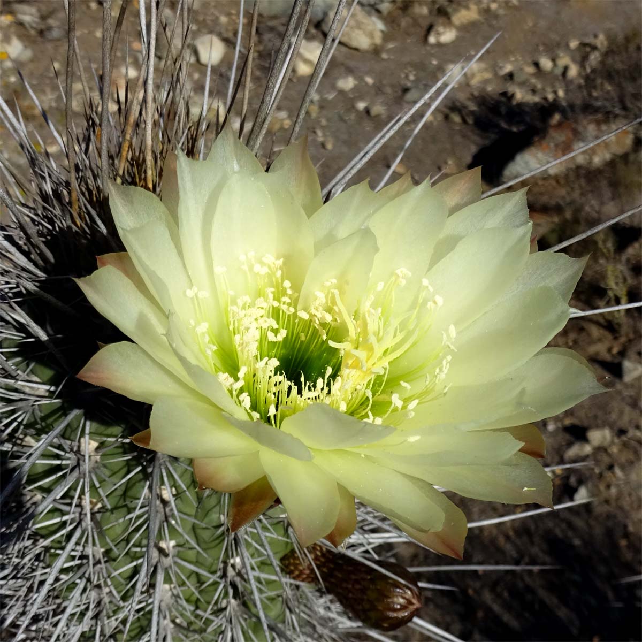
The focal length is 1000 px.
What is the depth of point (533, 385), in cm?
22.8
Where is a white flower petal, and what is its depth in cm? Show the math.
Pixel: (514, 394)
Opposite edges: (403, 425), (594, 373)
Apparent size = √((594 − 403)² + (425 − 373)²) = 198 px
True size ≈ 4.5 cm
Distance = focal length × true size ÷ apparent size = 1000 × 4.5 ÷ 198 = 22.7 cm
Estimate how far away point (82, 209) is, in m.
0.252
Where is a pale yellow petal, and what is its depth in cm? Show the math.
Pixel: (467, 287)
Opposite edges: (394, 375), (525, 225)
Apparent size = √((525 − 394)² + (375 − 225)²) = 199 px
True size ≈ 4.8 cm
Distance = focal length × true size ÷ apparent size = 1000 × 4.8 ÷ 199 = 24.1 cm
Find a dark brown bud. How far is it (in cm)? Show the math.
Pixel: (359, 586)
Opposite edges: (283, 555), (418, 609)
Apparent size = √((418 − 283)² + (609 − 555)²) = 145 px
True size ≈ 4.2 cm
Distance = focal length × true size ÷ apparent size = 1000 × 4.2 ÷ 145 = 29.0 cm
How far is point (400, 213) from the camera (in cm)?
24.1
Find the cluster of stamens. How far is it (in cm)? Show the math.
Pixel: (322, 346)
Opposite edges: (193, 329), (449, 362)
Apparent size = √((449 − 193)² + (362 − 329)²) = 258 px
True size ≈ 6.5 cm
Distance = focal length × true size ÷ apparent size = 1000 × 6.5 ÷ 258 = 25.2 cm
